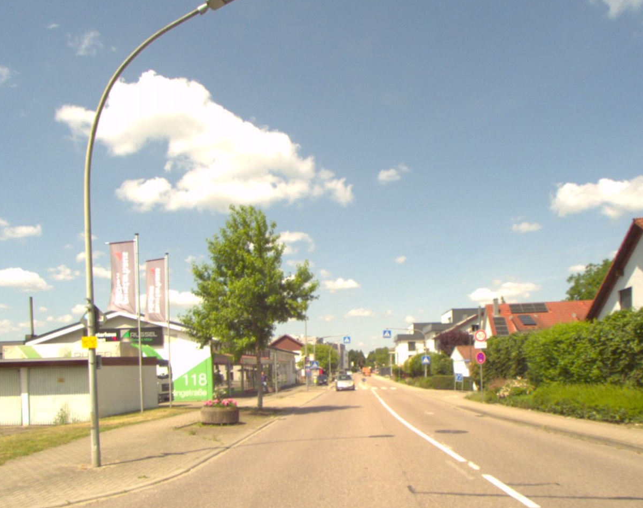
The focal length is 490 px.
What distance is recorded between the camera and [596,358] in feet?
49.1

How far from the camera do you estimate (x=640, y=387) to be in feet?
42.6

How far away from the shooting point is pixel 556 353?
17.2m

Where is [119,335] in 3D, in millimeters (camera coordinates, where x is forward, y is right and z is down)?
(31997, -13440, 5383)

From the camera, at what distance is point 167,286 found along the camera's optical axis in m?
22.5

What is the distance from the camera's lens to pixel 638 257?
74.9ft

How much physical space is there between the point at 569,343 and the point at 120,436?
48.2 ft

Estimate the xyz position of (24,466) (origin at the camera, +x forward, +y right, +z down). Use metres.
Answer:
(8.74, -5.79, 4.05)

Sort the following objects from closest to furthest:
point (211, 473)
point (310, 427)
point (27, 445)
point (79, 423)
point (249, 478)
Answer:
point (249, 478)
point (211, 473)
point (27, 445)
point (310, 427)
point (79, 423)

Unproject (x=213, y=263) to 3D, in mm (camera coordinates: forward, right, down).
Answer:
(18856, -4098, 456)

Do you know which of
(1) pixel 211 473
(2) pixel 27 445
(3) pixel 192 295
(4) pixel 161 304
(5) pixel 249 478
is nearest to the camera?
(5) pixel 249 478

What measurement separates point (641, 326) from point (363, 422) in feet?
26.8

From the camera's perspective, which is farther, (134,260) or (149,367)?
(149,367)

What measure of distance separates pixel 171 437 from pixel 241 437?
1.84m

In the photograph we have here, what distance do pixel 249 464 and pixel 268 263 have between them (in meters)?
10.4

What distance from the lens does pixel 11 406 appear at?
17138mm

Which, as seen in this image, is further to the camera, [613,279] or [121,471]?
[613,279]

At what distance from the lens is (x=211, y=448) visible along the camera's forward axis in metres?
10.5

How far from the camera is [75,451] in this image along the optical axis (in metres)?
10.3

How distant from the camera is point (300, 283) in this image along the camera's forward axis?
20211 mm

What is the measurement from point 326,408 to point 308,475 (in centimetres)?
1554

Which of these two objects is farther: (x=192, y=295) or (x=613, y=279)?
(x=613, y=279)

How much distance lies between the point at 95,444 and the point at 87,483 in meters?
4.39
